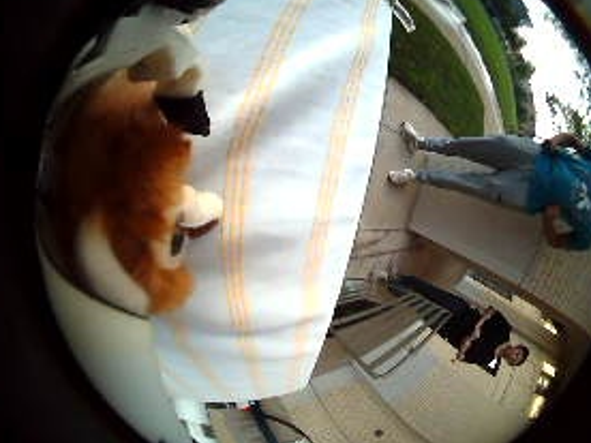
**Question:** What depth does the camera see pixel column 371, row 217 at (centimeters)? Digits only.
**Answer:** 114.5

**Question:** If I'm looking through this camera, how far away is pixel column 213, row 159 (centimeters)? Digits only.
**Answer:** 8.8

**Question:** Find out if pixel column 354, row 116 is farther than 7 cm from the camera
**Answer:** yes

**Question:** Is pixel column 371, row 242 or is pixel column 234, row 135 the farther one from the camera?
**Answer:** pixel column 371, row 242

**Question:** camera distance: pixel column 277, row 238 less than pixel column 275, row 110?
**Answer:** no

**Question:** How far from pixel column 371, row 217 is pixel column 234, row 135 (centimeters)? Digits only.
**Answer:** 122.4

